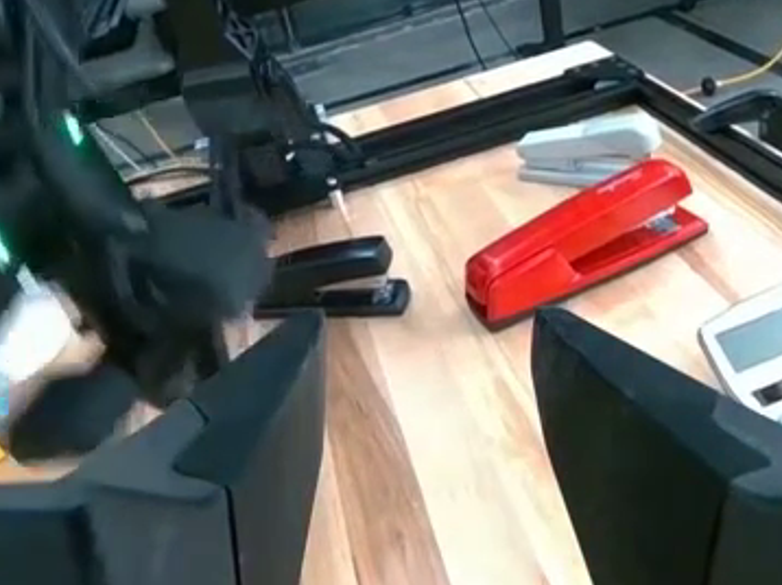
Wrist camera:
**Question:** When the red stapler is dragged toward the photo's centre, which side of it trails, left or right?
**Answer:** Right.

**Question:** Which side should I shove the red stapler from, right or left, so it slides out of the frame across the closer side edge?
**Answer:** Left.

